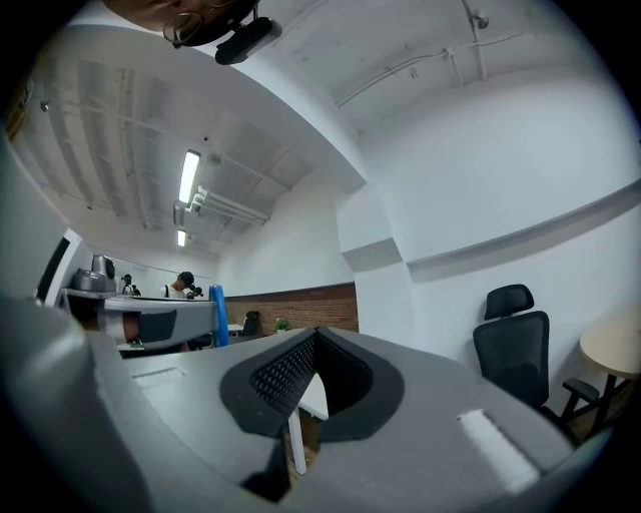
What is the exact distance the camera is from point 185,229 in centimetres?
304.7

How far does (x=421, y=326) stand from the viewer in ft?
3.050

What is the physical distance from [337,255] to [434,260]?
842 millimetres

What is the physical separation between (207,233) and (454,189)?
524.4 cm

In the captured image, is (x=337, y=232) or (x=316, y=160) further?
(x=337, y=232)

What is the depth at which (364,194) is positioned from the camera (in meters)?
1.128

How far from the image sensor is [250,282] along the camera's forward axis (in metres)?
2.724

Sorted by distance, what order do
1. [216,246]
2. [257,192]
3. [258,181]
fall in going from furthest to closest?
1. [216,246]
2. [257,192]
3. [258,181]

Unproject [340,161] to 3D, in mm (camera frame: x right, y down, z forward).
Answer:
(139, -648, 965)

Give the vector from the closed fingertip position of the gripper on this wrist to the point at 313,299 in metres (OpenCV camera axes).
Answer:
(-0.067, 0.482, 1.624)

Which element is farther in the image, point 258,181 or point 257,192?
point 257,192

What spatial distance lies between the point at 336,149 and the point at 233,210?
233.7cm

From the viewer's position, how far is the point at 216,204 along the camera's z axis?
2.220 metres

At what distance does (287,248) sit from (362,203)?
127.4 cm

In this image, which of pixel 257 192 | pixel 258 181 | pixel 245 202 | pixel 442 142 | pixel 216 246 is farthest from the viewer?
pixel 216 246

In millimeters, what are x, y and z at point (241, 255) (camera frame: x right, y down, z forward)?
(-1889, 57, 3401)

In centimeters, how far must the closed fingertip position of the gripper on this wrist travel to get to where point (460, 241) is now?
110.3

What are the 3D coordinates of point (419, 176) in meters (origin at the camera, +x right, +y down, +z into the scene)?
(0.792, -0.616, 1.009)

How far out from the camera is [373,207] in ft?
3.446

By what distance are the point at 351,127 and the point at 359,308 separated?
6.369 ft

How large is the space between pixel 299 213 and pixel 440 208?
65.27 inches

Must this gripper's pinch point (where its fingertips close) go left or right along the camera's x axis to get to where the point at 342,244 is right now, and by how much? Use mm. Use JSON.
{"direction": "right", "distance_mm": 177}

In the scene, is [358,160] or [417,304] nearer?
[417,304]

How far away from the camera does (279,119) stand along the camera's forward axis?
0.658 meters

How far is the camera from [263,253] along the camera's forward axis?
2.563 m

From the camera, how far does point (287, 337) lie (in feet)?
0.287

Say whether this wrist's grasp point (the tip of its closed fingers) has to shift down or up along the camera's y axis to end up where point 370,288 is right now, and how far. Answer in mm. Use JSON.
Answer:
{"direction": "down", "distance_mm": 209}
